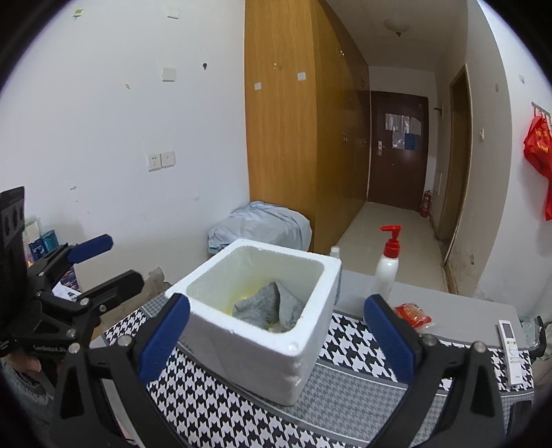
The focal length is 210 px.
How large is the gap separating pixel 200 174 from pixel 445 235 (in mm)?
2795

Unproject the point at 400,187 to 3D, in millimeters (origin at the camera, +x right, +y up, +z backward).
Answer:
(2164, 820, -3174)

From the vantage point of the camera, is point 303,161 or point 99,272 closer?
point 99,272

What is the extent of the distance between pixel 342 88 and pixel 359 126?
0.898 m

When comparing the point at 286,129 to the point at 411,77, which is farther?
the point at 411,77

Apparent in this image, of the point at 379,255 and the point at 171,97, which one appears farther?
the point at 379,255

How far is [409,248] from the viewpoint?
2054mm

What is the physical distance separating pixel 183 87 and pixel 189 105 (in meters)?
0.136

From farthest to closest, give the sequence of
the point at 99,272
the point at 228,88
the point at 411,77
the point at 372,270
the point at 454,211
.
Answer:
the point at 411,77 > the point at 454,211 > the point at 372,270 > the point at 228,88 > the point at 99,272

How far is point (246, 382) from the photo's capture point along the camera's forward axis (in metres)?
0.235

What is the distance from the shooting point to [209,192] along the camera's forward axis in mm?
1372

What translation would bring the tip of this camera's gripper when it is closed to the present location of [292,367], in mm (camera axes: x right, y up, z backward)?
(14, -89, -41)

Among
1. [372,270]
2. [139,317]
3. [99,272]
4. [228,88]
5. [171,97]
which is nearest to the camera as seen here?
[139,317]

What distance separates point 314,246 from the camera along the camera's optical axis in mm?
1632

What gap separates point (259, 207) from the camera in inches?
64.49

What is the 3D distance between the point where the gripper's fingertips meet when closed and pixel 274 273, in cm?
21.0

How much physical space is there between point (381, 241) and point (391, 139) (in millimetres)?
1990

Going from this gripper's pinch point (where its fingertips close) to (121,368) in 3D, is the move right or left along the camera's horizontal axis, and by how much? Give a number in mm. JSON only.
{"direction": "left", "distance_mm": 55}

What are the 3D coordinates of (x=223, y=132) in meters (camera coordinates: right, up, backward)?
(-0.373, 0.714, -1.329)

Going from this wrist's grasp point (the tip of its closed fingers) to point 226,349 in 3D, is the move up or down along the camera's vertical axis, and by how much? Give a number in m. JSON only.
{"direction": "down", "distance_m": 0.091}

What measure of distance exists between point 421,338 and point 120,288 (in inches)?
6.79

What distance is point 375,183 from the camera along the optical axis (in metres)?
3.413

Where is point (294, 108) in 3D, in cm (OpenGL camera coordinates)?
(12.2, 84.9, -124.2)

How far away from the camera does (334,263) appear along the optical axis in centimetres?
28.5

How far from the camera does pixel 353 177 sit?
234.7 cm

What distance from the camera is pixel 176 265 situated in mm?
1255

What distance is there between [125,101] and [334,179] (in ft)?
5.415
